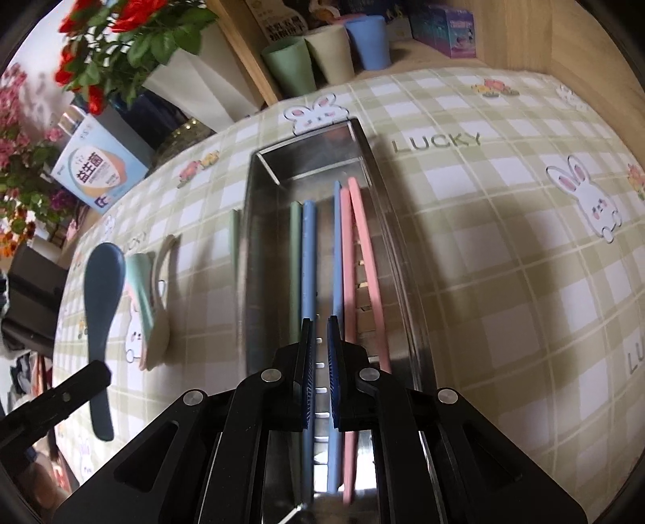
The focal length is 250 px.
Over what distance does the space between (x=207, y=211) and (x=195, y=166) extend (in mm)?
123

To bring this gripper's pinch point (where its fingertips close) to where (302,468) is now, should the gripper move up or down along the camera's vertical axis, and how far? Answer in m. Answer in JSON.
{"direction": "down", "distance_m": 0.086}

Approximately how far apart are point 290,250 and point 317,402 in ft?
0.353

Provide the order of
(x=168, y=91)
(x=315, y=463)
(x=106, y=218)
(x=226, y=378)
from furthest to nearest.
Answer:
(x=106, y=218) → (x=168, y=91) → (x=226, y=378) → (x=315, y=463)

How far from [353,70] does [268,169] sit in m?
0.300

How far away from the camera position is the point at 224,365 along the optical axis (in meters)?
0.165

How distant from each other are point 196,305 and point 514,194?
0.281m

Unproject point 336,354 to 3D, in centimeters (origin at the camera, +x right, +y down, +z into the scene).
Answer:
(0.7, 3.2, 8.8)

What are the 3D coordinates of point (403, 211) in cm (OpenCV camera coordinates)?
(6.2, -4.1, 17.1)

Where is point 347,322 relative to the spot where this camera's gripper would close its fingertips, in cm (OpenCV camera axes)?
(1.6, -0.4, 1.7)

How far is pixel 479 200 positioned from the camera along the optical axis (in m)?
0.154

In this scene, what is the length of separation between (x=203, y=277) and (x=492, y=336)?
8.97 inches

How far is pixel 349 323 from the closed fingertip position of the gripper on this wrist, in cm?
2.4

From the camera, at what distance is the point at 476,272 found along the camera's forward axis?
0.444 ft

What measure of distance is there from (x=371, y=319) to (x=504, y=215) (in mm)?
126

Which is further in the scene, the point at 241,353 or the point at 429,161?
the point at 429,161

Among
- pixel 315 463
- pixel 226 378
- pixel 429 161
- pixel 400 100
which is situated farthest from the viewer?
pixel 400 100

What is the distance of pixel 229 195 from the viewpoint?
0.809 feet

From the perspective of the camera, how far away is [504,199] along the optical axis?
0.482 feet

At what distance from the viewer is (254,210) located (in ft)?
0.559

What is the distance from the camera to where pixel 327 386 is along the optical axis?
13.9cm

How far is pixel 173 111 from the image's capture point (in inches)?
19.13

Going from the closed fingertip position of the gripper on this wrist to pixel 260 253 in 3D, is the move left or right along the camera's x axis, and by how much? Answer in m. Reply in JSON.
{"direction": "left", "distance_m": 0.040}

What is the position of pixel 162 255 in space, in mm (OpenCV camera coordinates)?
(-174, -14, 240)

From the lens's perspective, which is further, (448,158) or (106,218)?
(106,218)

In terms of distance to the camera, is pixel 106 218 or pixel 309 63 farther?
pixel 106 218

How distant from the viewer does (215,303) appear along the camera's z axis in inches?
7.54
